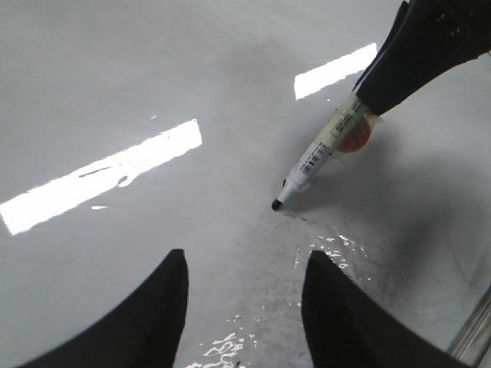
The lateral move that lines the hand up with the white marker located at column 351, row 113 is 7 centimeters to the right.
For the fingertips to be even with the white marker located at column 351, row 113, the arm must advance 15 centimeters.
